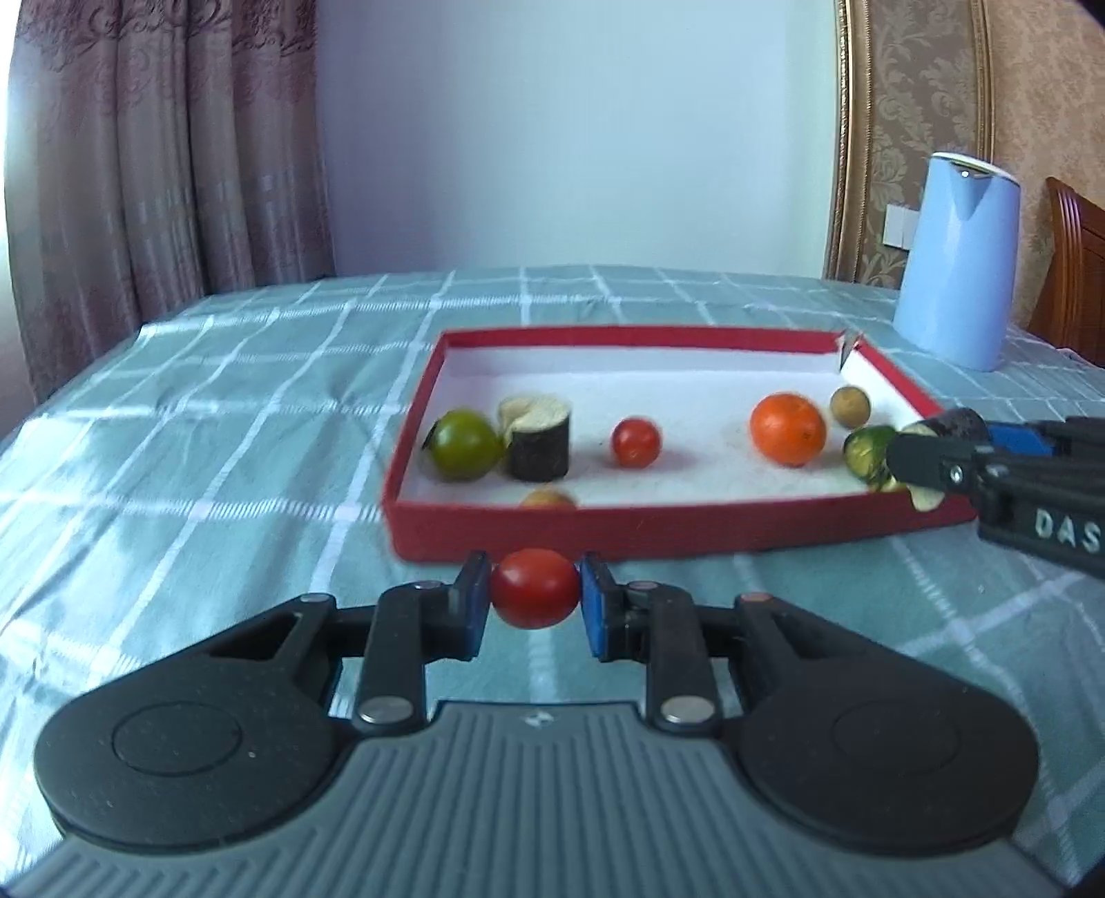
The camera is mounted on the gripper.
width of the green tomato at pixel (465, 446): 35 mm
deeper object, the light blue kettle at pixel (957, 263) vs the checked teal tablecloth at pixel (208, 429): the light blue kettle
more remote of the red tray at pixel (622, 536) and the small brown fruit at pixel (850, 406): the small brown fruit
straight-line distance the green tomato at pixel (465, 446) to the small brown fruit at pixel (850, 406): 244 mm
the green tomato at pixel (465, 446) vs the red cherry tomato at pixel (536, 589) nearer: the red cherry tomato
